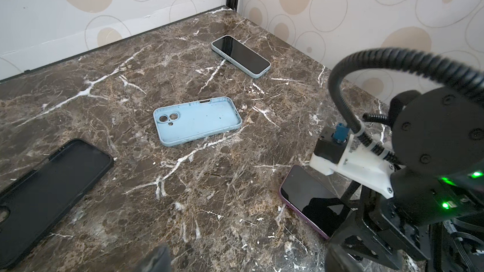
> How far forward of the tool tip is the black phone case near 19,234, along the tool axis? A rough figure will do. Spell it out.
nine centimetres
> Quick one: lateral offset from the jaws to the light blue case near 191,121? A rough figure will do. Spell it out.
left by ten centimetres
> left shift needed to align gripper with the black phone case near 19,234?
yes
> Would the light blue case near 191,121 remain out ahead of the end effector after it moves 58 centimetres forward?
no
